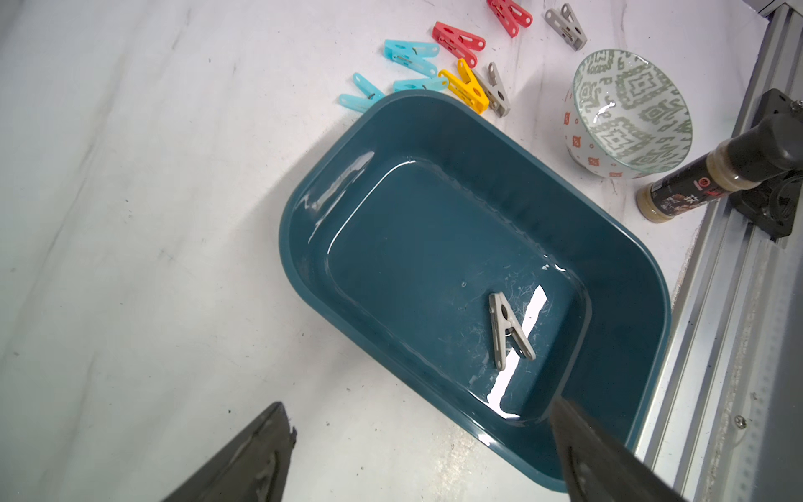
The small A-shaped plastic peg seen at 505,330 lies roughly 150 millimetres from the fingertips.
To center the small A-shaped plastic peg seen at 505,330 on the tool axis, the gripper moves 77 millimetres right and 67 millimetres down.
